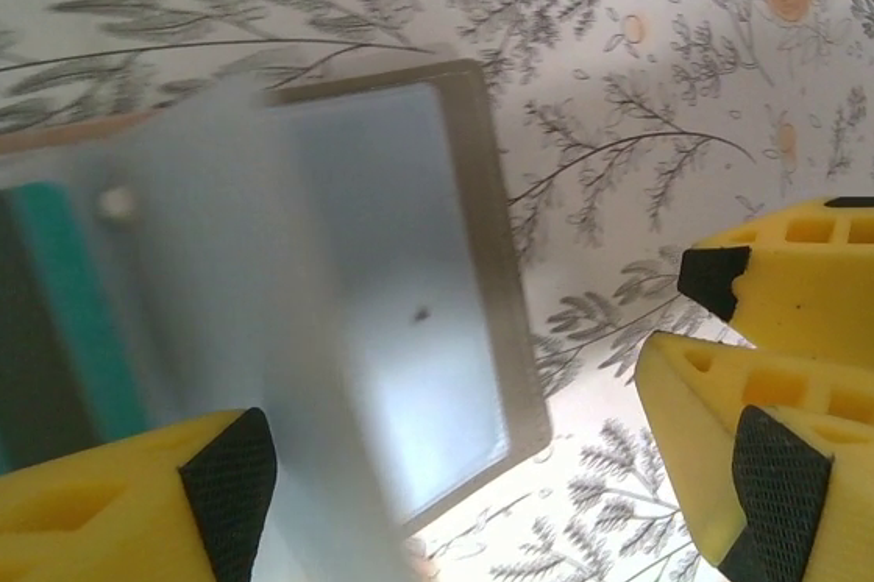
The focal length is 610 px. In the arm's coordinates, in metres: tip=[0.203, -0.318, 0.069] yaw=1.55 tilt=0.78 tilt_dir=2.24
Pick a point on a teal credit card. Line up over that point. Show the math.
Teal credit card: pixel (64, 398)
Spot straight below the gripper: (371, 375)
Offset right in the image ≈ -0.056 m
Offset up in the image ≈ 0.007 m, ignoring height (the point only appears below the landing spot because of the viewpoint)
Image right, in the arm's axes = (cos(yaw), sin(yaw)) = (cos(1.55), sin(1.55)) = (0.021, 1.000)
Image up, in the arm's axes = (-sin(yaw), cos(yaw)) = (-1.000, 0.021)
Move = offset right · image right + offset up · image up = -0.056 · (0.021, 1.000) + 0.007 · (-1.000, 0.021) = (-0.008, -0.056) m
Target = tip + move = (0.203, -0.318) + (-0.008, -0.056) = (0.195, -0.374) m
Length of the move = √((-0.008)² + (-0.056)²) = 0.057 m
Lined up to begin with (within 0.02 m)? 0.057 ≥ 0.02, so no
